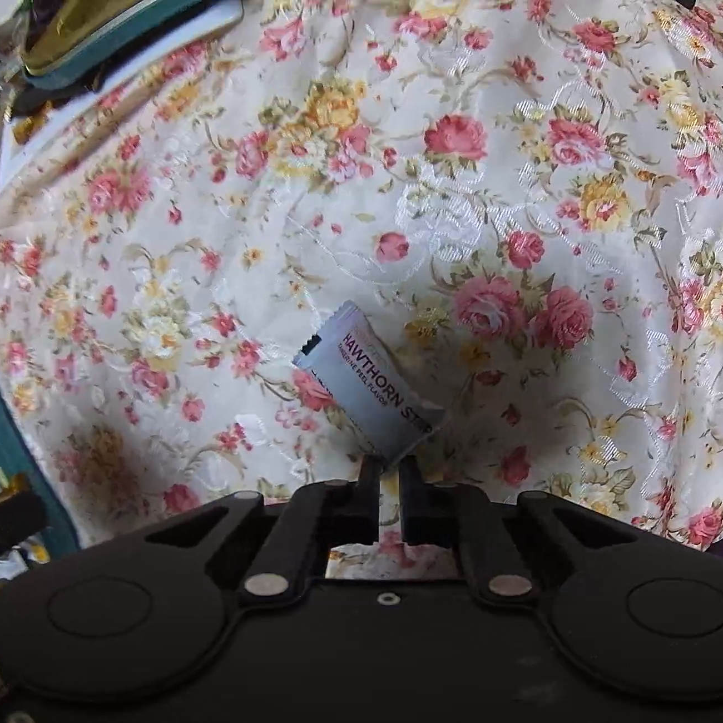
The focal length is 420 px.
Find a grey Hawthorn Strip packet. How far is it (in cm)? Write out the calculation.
Location: (345, 355)
Opposite edges: (343, 410), (393, 363)
Size in pixels = √((393 − 343)² + (410 − 363)²) = 69 px
Real size ≈ 2.7 cm
Depth = focal length × real size / size in pixels = 420 × 2.7 / 69 = 16.4 cm
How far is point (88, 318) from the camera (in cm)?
19.8
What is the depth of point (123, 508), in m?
0.21
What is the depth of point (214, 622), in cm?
4.5
